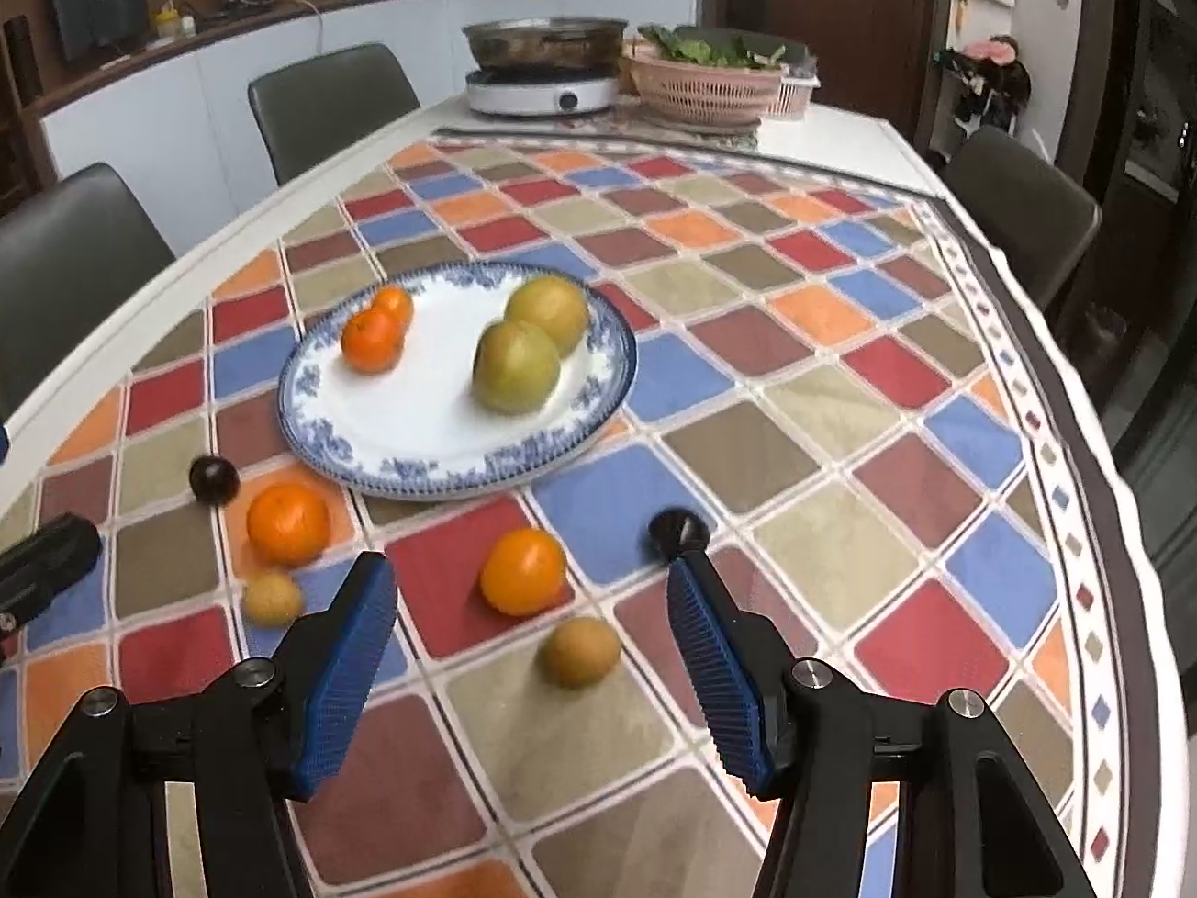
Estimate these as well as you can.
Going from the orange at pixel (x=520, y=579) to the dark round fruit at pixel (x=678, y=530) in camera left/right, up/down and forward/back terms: 65 millimetres to the right, 16 millimetres up and 13 millimetres forward.
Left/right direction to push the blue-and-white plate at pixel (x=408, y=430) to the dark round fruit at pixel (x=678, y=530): right.
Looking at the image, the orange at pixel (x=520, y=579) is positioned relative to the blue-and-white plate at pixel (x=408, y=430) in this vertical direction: down.
